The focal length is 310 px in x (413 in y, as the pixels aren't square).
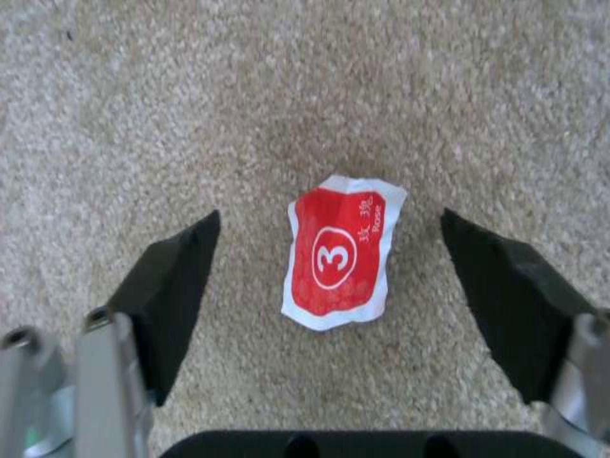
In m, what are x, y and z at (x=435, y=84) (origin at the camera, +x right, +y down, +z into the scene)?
(0.053, -0.044, 0.126)

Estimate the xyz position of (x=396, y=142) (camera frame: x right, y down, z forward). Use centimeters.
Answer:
(3.8, -2.7, 13.0)

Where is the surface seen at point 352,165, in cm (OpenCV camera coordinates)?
(2.0, -2.0, 13.3)

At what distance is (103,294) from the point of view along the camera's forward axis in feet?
0.48

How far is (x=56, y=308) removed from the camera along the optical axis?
0.15 metres

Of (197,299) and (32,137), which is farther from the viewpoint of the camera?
(32,137)

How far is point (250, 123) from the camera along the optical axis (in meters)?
0.14

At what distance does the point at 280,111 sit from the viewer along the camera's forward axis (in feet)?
0.44

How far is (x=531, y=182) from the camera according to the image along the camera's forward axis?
0.12 meters

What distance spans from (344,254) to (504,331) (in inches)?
2.19

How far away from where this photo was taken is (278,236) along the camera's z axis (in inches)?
5.39

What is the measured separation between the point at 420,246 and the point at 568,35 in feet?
0.27

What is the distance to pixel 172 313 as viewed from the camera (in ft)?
0.28

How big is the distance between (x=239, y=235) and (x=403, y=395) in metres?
0.09

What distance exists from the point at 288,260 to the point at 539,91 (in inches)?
4.42

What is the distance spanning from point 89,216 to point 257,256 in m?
0.08

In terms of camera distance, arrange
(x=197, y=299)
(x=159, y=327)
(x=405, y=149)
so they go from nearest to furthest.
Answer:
(x=159, y=327), (x=197, y=299), (x=405, y=149)

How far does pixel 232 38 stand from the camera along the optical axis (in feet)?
0.44

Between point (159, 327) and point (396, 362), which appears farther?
point (396, 362)

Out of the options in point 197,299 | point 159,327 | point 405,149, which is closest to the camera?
point 159,327

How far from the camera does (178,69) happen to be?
13.7cm

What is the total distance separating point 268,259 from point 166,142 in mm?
61
